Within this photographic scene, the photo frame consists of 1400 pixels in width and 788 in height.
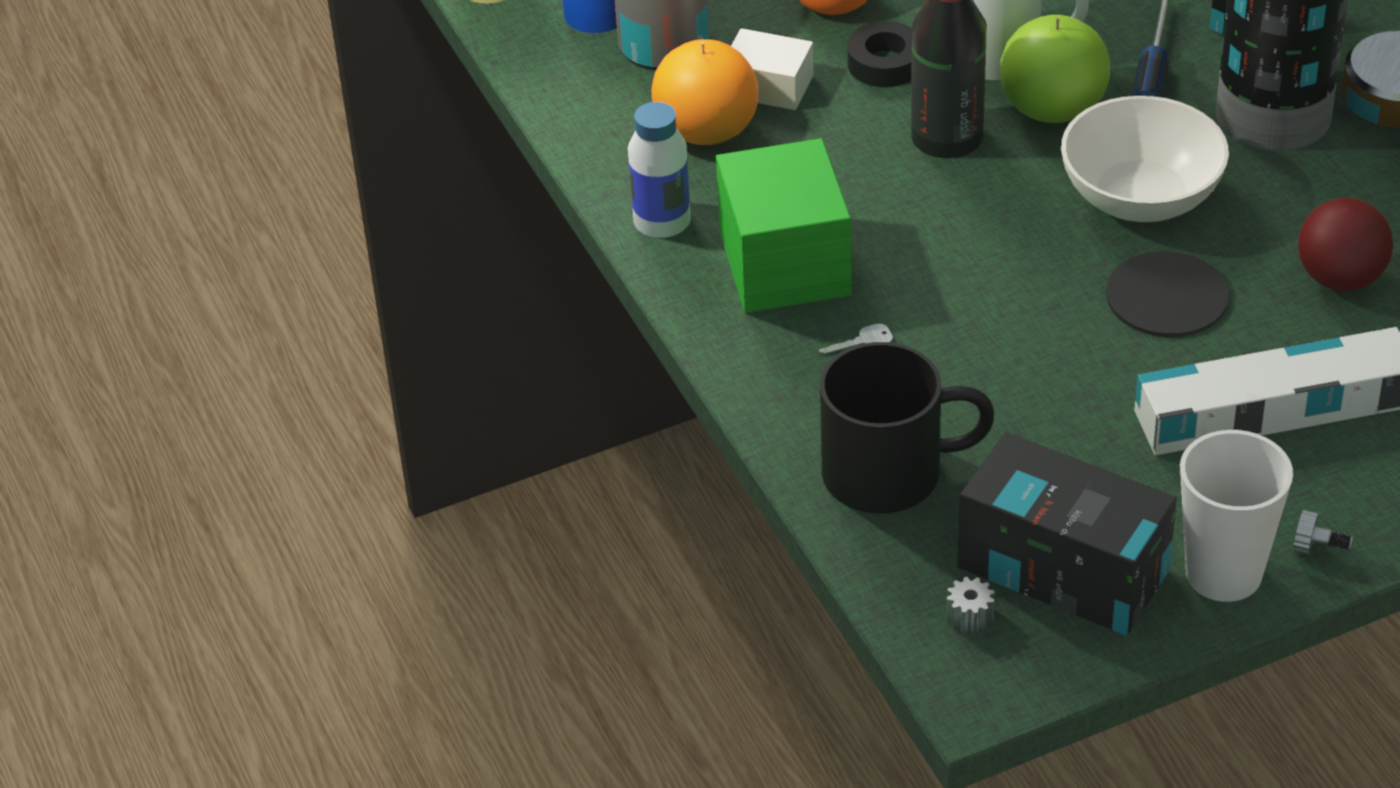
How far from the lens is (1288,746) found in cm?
300.8

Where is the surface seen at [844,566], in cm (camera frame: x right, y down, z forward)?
(9.6, 11.5, 200.1)

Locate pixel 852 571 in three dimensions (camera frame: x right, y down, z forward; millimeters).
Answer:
(101, 118, 1997)

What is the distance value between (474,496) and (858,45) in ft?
3.533

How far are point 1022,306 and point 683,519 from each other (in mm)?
1136

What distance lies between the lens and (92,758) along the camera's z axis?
120.48 inches

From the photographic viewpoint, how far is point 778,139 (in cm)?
231.7

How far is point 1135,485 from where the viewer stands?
1.944 metres

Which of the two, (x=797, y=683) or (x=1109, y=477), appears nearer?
(x=1109, y=477)

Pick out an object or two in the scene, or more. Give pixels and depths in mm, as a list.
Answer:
- coaster [1167, 294]: 2169 mm

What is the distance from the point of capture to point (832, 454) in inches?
79.43

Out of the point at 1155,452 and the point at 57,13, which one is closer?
the point at 1155,452

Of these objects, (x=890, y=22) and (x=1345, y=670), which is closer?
(x=890, y=22)

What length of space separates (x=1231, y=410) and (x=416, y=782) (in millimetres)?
1230

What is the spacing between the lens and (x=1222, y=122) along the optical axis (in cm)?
230.2

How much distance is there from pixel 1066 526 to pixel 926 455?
13.1 cm

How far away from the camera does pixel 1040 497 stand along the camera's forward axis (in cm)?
194.0

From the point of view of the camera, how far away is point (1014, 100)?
7.525 feet
